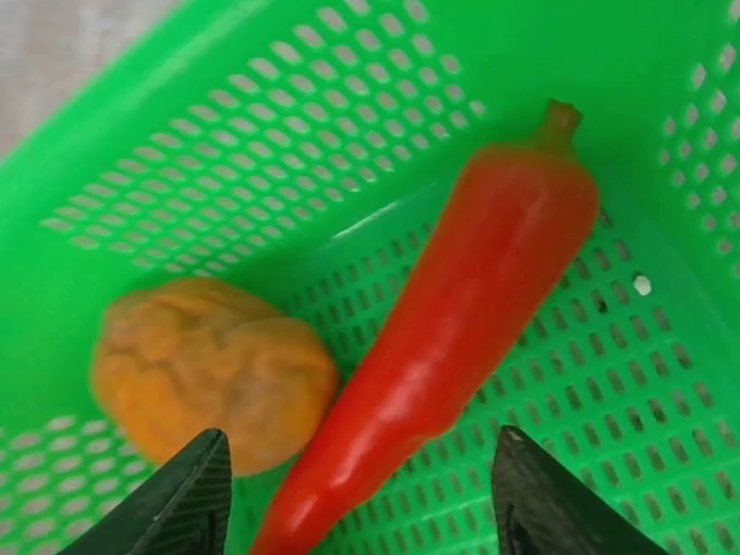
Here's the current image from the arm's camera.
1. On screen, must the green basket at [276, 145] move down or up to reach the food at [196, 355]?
down
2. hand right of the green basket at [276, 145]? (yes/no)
Yes
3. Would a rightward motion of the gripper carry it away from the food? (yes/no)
Yes
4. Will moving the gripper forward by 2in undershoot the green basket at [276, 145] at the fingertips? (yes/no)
Yes
